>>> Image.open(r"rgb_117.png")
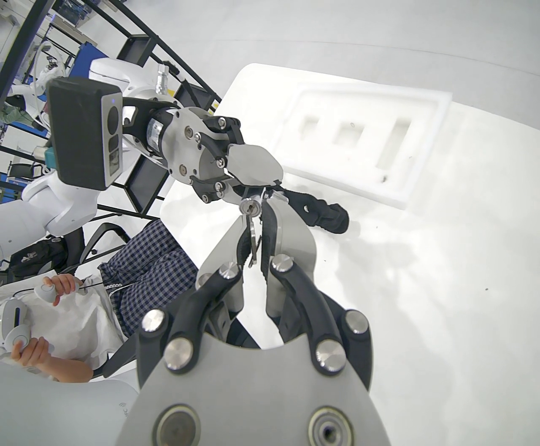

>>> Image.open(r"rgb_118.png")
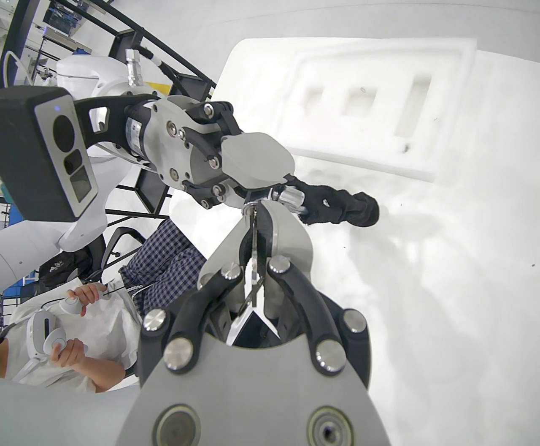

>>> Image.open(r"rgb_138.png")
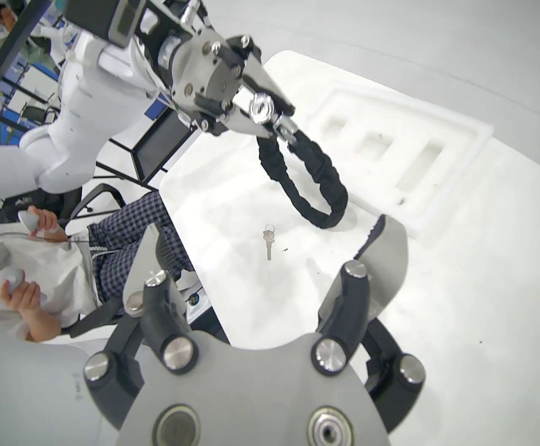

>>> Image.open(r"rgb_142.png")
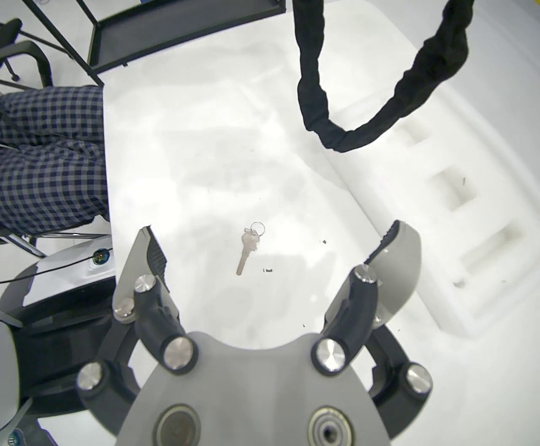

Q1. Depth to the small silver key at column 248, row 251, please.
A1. 272 millimetres

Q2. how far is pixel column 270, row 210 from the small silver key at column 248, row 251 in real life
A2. 63 millimetres

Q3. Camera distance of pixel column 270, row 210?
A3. 285 millimetres

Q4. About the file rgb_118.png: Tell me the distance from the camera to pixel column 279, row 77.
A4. 471 millimetres

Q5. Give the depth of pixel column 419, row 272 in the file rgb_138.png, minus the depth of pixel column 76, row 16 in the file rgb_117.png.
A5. -3517 millimetres

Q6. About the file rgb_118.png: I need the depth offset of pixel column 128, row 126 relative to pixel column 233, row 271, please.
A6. 84 millimetres

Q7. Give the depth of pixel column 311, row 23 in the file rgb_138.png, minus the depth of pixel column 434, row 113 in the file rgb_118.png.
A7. 1227 millimetres

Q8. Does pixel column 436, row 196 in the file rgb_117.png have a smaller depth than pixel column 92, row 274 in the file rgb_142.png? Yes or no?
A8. yes

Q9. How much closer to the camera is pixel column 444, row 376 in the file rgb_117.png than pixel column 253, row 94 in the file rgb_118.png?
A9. 256 millimetres

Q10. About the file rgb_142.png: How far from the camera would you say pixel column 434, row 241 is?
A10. 222 millimetres

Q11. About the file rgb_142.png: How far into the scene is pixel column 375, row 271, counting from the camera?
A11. 73 millimetres

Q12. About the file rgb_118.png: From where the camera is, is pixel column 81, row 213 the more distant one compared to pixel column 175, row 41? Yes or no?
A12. no

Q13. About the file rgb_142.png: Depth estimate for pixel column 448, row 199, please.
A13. 236 millimetres

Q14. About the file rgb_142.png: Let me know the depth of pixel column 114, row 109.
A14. 373 millimetres

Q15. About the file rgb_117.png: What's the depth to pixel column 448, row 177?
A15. 314 millimetres

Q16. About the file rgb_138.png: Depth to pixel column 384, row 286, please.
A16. 72 millimetres

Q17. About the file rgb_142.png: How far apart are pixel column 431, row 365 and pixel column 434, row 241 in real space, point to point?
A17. 146 millimetres

